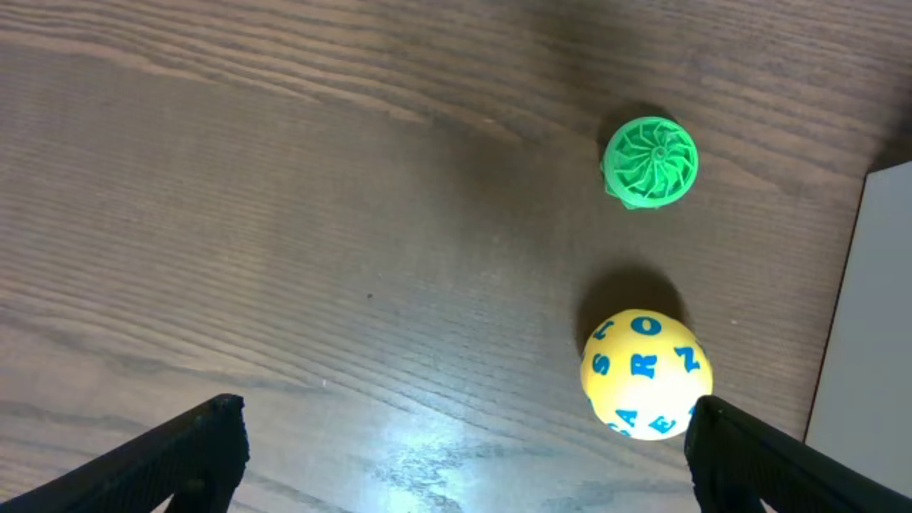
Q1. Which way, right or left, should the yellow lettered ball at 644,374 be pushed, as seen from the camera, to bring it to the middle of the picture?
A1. left

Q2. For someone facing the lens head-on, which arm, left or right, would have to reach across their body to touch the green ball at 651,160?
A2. right

